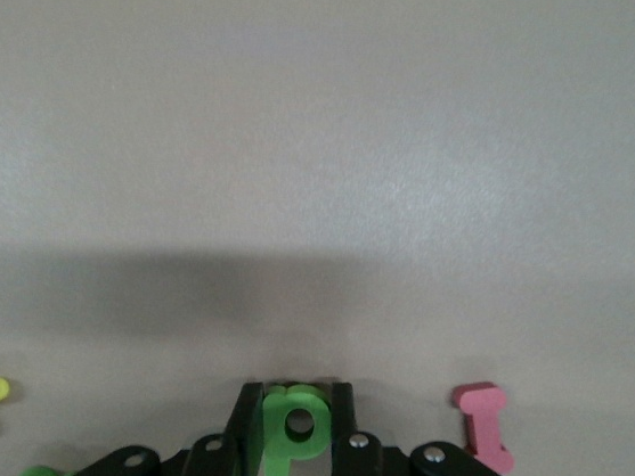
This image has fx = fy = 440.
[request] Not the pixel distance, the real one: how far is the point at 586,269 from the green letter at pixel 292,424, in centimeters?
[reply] Somewhere around 12.4 cm.
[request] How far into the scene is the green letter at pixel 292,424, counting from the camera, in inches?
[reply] Around 6.4 in.
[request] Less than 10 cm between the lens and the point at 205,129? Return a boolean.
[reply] false
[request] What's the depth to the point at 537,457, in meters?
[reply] Maybe 0.162 m.
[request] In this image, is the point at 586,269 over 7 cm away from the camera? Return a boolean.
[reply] true
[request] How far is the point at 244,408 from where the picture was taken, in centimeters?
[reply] Roughly 13.8 cm from the viewpoint.
